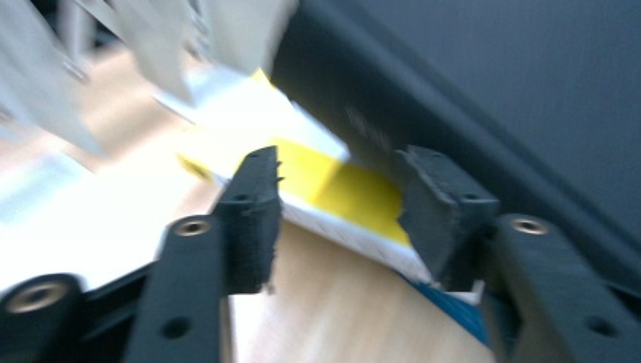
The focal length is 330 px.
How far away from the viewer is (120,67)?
1.155ft

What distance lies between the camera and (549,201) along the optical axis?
95mm

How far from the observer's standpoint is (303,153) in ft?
0.598

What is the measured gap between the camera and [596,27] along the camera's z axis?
12.1cm

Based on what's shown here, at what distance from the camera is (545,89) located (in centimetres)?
11.1

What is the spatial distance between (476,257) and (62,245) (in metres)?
0.242

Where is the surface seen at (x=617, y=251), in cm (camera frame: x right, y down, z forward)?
(8.5, 2.0, 9.2)

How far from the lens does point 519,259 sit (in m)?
0.062

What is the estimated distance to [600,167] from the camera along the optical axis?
104mm

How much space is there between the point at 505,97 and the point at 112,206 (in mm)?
246

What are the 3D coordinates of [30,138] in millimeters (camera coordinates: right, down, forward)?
(-243, -36, 274)

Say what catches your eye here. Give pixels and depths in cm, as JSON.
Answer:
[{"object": "yellow cover", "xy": [343, 188], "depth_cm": 16.7}]

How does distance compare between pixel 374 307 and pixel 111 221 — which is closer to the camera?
pixel 374 307

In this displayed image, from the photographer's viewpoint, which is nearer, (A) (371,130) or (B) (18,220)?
(A) (371,130)

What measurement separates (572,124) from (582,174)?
17 mm

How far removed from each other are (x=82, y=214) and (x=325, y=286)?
17.5cm

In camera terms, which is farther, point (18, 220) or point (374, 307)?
point (18, 220)

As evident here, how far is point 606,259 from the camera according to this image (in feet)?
0.306
